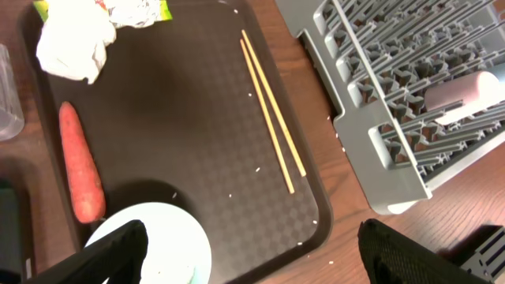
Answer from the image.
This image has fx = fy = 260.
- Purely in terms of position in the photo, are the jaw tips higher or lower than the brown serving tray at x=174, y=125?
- Lower.
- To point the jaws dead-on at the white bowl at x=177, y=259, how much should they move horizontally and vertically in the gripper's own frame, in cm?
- Left: 8.3 cm, down: 16.7 cm.
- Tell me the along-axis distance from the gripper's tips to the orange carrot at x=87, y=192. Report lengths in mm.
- Approx. 139 mm.
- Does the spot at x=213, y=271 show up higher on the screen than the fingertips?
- No.
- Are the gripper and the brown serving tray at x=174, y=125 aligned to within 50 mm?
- No.
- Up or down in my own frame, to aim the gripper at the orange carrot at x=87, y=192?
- Down.
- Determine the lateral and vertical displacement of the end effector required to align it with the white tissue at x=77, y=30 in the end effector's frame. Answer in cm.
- Left: 20.6 cm, up: 5.9 cm.
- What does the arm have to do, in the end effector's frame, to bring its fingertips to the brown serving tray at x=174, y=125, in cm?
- Left: 10.3 cm, down: 5.4 cm, forward: 23.5 cm.
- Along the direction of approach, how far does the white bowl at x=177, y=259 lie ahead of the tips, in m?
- Approx. 0.124 m.
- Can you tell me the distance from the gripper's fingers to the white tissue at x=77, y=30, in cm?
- Approx. 33.0 cm.
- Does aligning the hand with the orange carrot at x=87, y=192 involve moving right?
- No.
